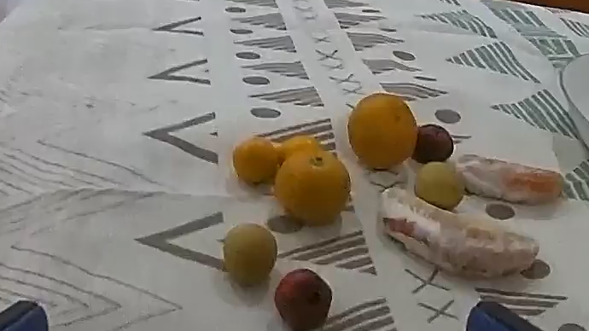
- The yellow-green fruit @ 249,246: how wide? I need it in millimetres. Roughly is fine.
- 24 millimetres
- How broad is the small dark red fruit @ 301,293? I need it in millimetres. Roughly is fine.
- 23 millimetres
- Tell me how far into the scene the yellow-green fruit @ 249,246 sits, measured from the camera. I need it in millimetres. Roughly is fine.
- 279 millimetres
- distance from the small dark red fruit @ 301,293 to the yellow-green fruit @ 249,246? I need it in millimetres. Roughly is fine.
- 34 millimetres
